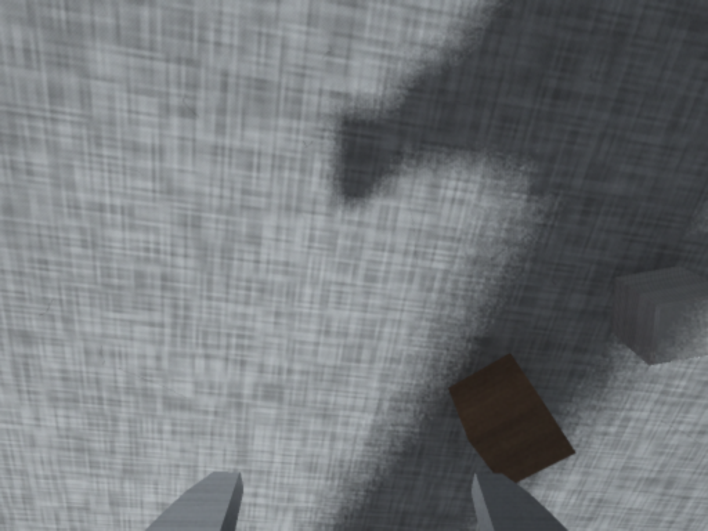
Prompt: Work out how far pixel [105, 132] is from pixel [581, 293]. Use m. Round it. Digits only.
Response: 0.24

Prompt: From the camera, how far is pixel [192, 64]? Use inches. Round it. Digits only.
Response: 7

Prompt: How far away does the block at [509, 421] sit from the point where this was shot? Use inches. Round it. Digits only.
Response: 8

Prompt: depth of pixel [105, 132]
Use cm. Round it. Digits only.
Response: 18

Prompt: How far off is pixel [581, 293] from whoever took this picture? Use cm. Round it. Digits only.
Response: 22

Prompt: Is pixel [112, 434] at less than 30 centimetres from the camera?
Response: Yes

